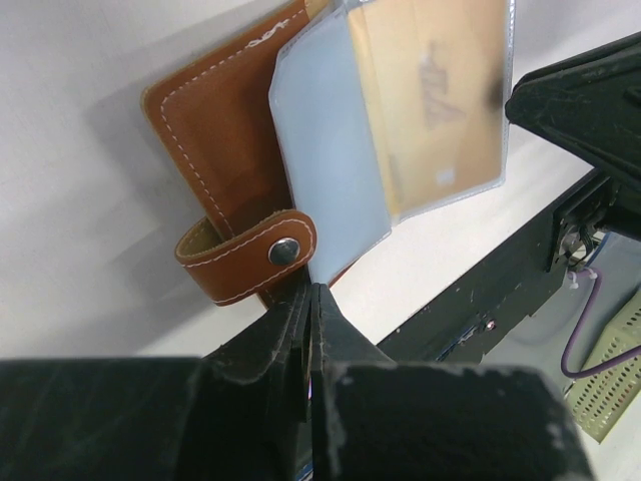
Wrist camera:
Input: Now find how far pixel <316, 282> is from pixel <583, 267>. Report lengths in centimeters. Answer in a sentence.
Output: As the crow flies, pixel <583, 267> to pixel <316, 282> is 40.5 cm.
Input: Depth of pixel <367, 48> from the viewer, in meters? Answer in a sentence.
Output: Relative to the camera, pixel <367, 48> sits at a depth of 0.134 m.
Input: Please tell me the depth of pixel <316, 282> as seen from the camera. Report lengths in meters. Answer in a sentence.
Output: Pixel <316, 282> sits 0.142 m from the camera.
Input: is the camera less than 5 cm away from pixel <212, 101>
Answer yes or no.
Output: no
